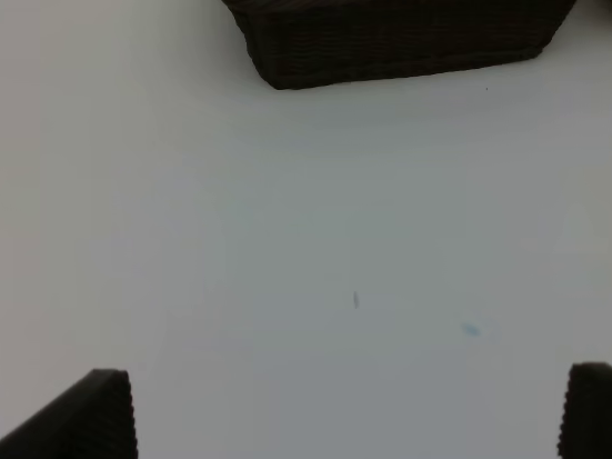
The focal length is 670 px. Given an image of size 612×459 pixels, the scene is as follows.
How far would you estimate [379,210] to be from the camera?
1.452ft

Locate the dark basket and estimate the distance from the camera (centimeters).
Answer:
[414, 30], 47.2 centimeters

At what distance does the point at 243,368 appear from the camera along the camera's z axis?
37.4 centimetres

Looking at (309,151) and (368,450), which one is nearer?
(368,450)

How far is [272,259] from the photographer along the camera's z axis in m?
0.419

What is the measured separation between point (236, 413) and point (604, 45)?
417 mm

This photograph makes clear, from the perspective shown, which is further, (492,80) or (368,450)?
(492,80)

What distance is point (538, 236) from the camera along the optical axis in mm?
427

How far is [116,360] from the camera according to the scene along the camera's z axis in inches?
14.90

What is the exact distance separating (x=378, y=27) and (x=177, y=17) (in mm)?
197

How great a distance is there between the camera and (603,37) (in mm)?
552

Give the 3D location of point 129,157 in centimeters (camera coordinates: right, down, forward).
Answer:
(-12.3, -5.0, 47.4)

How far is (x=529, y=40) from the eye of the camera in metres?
0.505

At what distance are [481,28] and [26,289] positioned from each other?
0.350 metres

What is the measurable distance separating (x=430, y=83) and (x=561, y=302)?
0.206 meters

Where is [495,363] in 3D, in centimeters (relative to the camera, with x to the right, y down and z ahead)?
(10.5, 7.4, 37.3)

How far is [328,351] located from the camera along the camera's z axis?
380 mm
